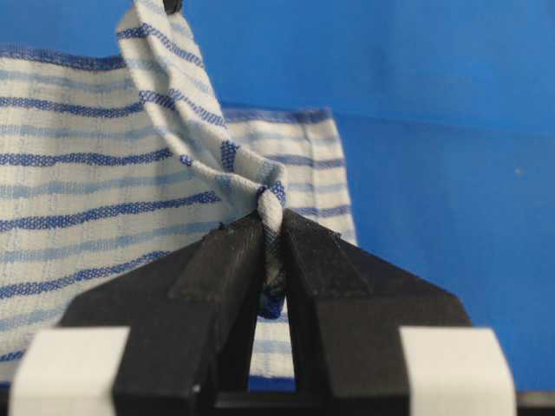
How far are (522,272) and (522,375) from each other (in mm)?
51

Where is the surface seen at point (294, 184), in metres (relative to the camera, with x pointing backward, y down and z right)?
(-0.258, -0.010, 0.013)

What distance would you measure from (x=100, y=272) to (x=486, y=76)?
0.25m

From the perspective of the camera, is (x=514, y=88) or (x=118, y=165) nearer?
(x=118, y=165)

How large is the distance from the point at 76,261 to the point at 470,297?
17.8cm

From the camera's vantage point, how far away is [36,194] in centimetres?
23.8

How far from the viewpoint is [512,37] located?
34.5 centimetres

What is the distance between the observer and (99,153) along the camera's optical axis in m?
0.25

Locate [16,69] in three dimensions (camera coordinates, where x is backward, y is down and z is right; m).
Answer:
(-0.263, -0.065, -0.120)

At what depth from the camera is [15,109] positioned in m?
0.25

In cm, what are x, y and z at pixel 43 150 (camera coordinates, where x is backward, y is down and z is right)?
(-24.8, -2.4, -10.1)

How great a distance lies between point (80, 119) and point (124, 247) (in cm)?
7.1

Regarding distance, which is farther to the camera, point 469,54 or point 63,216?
point 469,54

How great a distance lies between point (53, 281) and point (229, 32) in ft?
0.55

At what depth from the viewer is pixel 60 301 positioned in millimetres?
221

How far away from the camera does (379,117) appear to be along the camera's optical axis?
0.30 meters

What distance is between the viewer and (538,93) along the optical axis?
33.5 centimetres

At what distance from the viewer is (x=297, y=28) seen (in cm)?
31.6

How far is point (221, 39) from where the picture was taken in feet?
1.00

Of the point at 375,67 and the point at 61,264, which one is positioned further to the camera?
the point at 375,67

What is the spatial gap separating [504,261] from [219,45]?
0.19 m
